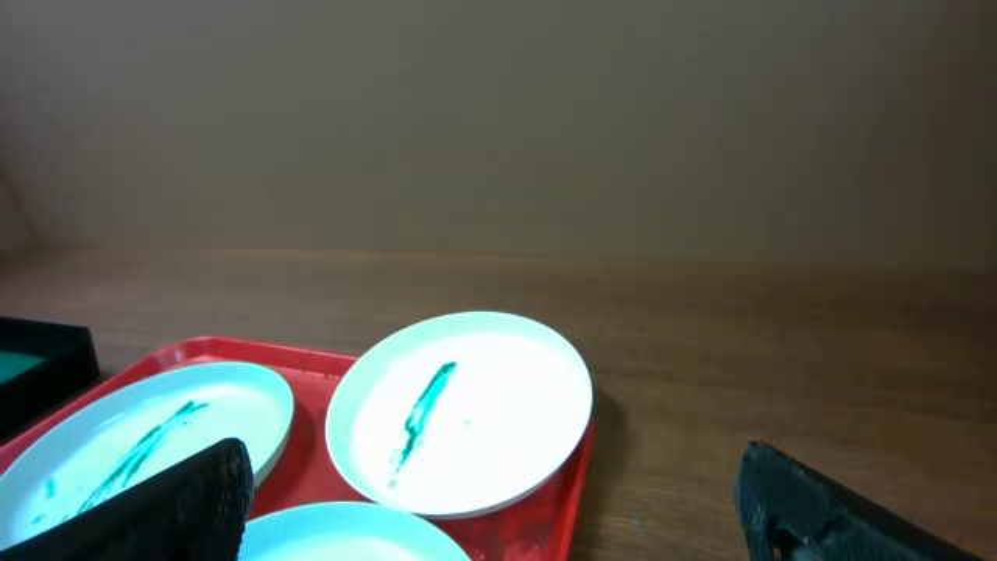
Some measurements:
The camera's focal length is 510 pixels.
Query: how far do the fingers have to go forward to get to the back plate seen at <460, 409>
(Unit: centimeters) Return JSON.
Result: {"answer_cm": 21.8}
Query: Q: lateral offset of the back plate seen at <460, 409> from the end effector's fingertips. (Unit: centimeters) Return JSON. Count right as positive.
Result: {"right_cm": -2.6}
